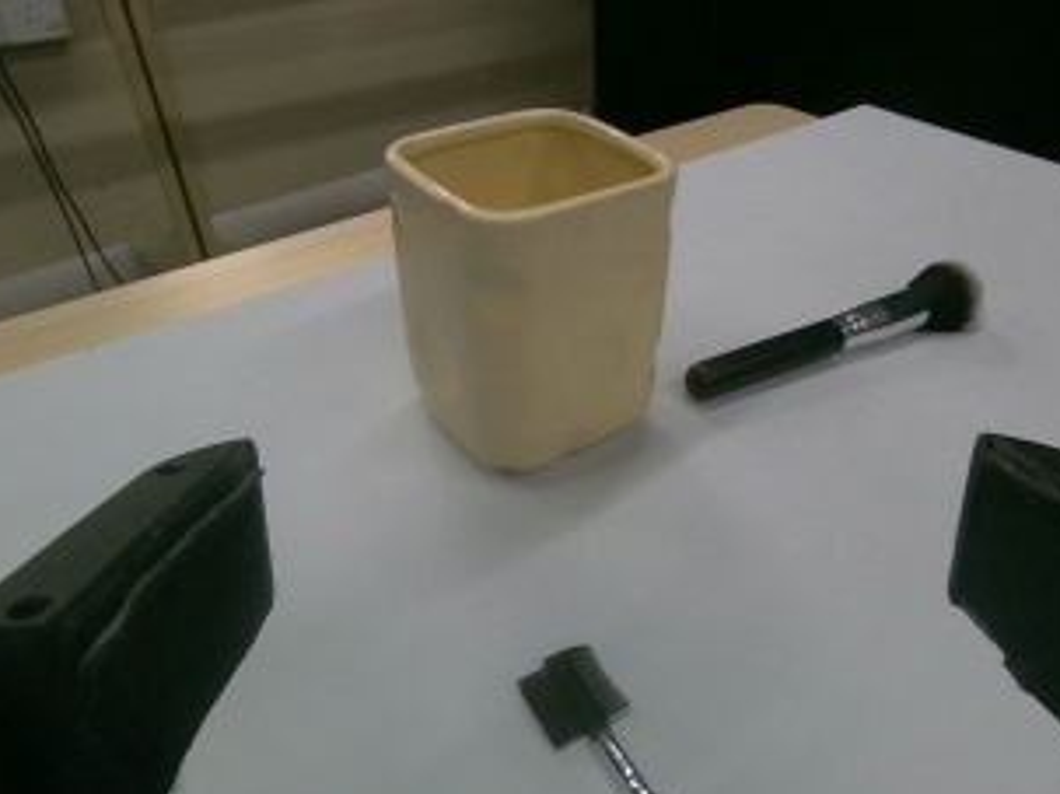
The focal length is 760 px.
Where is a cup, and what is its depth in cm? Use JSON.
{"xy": [536, 292], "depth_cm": 23.5}
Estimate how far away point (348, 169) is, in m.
1.570
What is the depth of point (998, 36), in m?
0.952
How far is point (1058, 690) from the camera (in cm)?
7.8
